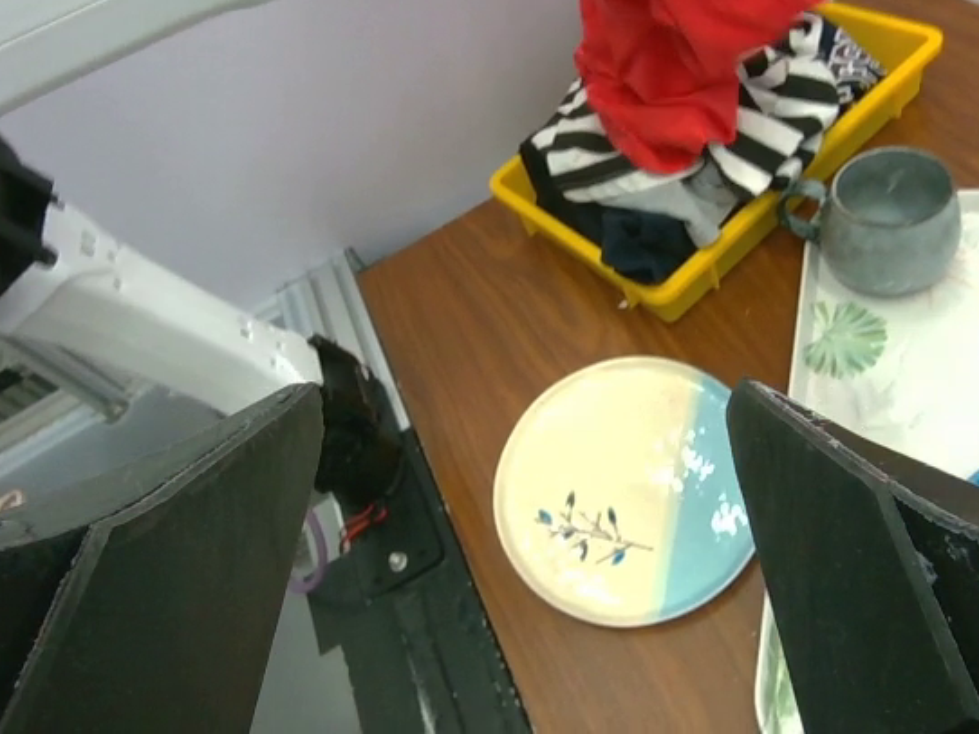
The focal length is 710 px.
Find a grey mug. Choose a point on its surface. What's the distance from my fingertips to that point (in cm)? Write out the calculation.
Where the fingertips would meet: pixel (522, 396), depth ≈ 14.9 cm
Grey mug: pixel (885, 226), depth ≈ 49.3 cm
Forward = object depth − fingertip depth = 49.3 − 14.9 = 34.4 cm
Right of the fingertips ≈ 25.0 cm
Down from the fingertips ≈ -7.7 cm
Total distance = √(forward² + right² + down²) = √(34.4² + 25.0² + (-7.7)²) = 43.2 cm
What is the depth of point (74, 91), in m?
0.588
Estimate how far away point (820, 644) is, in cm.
10.3
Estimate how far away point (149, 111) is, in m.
0.621
